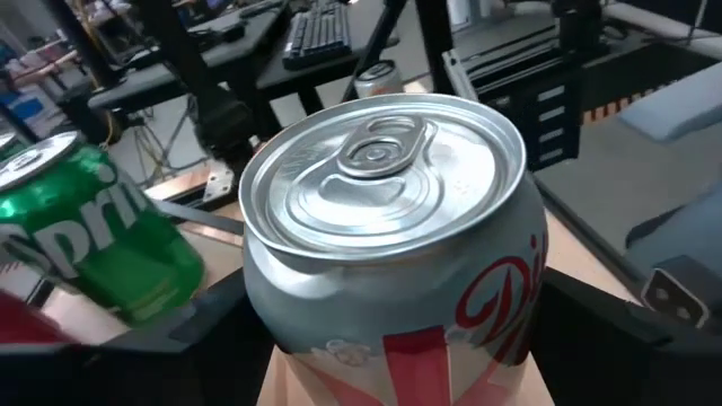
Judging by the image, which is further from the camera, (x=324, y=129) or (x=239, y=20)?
(x=239, y=20)

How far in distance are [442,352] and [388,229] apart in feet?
0.08

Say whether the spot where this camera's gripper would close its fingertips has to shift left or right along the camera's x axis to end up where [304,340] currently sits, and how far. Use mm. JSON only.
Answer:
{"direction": "left", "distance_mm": 21}

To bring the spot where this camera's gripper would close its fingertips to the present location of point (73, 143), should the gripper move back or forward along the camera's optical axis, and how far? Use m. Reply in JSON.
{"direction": "forward", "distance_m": 0.084}

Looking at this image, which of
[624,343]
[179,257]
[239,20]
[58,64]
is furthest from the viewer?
[58,64]

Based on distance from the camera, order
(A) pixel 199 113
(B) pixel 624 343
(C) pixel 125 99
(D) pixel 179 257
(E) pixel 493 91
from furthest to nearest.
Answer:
(C) pixel 125 99 → (E) pixel 493 91 → (A) pixel 199 113 → (D) pixel 179 257 → (B) pixel 624 343

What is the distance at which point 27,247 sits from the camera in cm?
18.6

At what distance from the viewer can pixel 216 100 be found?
53.2 centimetres

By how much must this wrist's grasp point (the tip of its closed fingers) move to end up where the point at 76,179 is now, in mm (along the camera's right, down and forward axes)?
(-158, -33, 76)

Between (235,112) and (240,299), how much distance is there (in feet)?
1.72

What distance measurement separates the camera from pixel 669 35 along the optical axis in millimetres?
2081

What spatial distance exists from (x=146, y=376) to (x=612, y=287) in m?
0.37

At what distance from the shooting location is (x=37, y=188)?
17.8cm

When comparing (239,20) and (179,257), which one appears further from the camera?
(239,20)

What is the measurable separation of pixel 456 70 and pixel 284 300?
21.72 inches

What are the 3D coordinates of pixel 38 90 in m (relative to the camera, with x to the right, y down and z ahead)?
(-3.258, -1.159, 3.625)

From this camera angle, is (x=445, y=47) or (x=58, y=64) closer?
(x=445, y=47)

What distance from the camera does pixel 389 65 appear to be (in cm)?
44.8

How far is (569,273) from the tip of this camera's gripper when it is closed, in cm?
29.8

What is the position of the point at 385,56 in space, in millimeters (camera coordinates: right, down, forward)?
(42, -300, 730)

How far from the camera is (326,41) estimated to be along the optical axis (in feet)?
2.76

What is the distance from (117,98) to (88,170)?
0.90 m

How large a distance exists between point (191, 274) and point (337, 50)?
68.4cm

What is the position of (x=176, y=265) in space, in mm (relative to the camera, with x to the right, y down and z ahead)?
(-123, 39, 239)

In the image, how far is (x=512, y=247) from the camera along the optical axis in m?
0.06

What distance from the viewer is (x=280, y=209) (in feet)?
0.21

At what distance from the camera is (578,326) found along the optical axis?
0.07 metres
